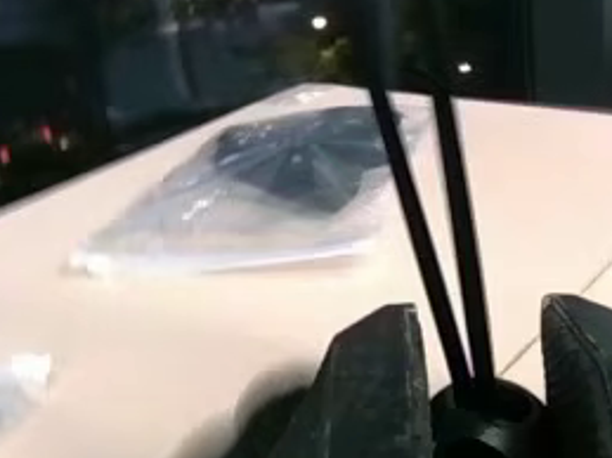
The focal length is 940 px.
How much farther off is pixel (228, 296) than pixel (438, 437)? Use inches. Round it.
Roughly 14 in
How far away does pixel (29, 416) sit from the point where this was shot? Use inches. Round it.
Roughly 15 in
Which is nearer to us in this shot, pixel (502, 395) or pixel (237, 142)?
Pixel (502, 395)
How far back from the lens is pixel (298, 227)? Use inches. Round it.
Roughly 20 in
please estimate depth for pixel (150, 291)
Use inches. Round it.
Roughly 19 in
